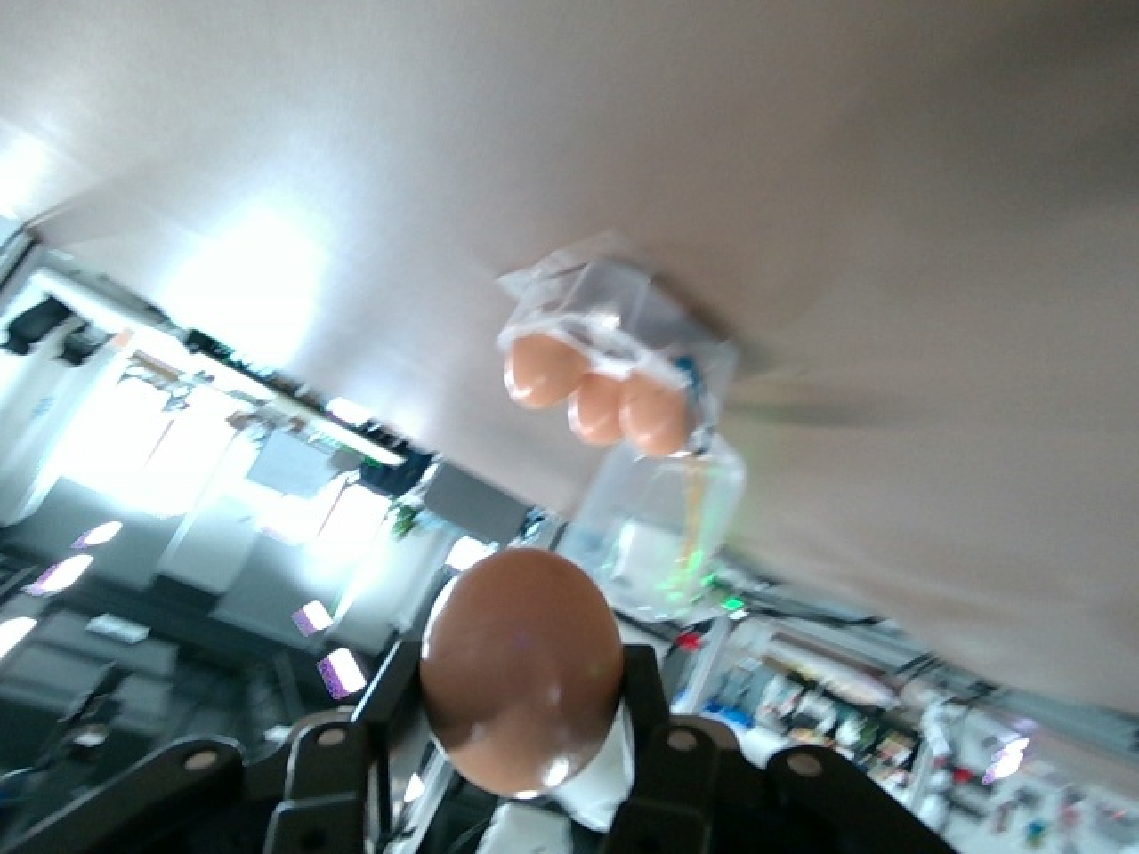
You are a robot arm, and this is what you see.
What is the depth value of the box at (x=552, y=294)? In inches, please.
12.8 in
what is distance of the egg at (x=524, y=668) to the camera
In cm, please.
14.8 cm
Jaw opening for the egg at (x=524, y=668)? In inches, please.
1.8 in
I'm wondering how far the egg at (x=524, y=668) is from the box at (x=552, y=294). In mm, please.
211 mm
